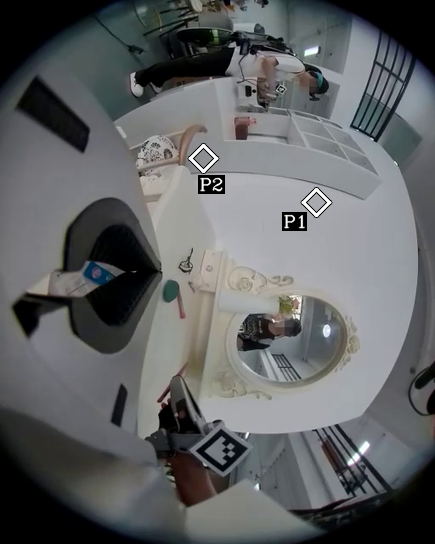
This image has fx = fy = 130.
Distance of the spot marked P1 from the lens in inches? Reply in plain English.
Relative to the camera, the spot marked P1 sits at a depth of 26.1 in.
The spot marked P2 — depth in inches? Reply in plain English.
The spot marked P2 is at a depth of 27.9 in.
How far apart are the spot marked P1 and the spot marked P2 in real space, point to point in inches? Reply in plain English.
Between the spot marked P1 and the spot marked P2, the distance is 32.1 in.
